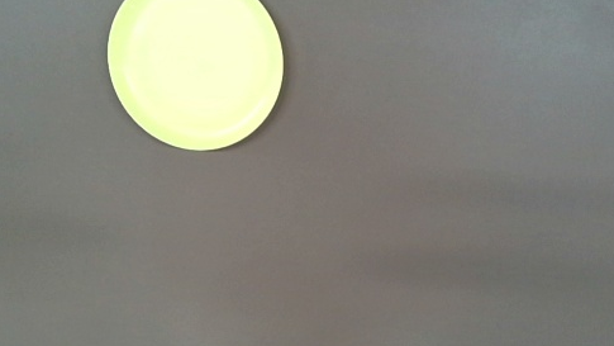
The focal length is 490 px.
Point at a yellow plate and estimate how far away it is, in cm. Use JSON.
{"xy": [195, 65], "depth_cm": 53.3}
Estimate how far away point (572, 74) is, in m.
0.548
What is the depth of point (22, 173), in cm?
57.1
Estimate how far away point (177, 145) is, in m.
0.553
